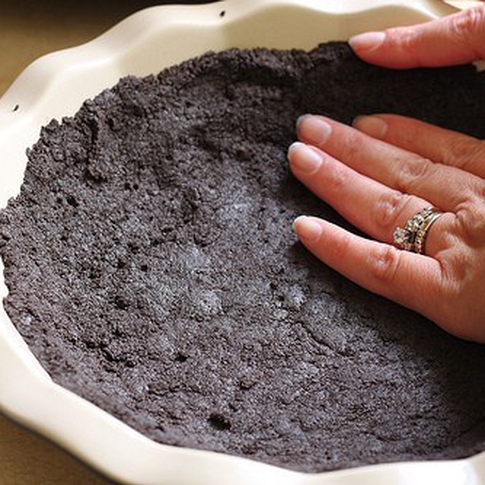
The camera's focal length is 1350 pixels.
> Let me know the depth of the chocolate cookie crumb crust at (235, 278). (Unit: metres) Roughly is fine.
The chocolate cookie crumb crust at (235, 278) has a depth from the camera of 0.52 m.
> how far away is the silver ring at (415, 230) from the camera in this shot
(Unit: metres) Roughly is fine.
The estimated depth of the silver ring at (415, 230) from the camera is 0.50 m.
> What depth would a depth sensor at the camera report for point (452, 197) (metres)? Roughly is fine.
The depth of point (452, 197) is 0.51 m.
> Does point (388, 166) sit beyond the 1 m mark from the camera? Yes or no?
No
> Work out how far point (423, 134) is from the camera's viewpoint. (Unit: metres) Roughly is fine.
By my estimate, point (423, 134) is 0.54 m from the camera.
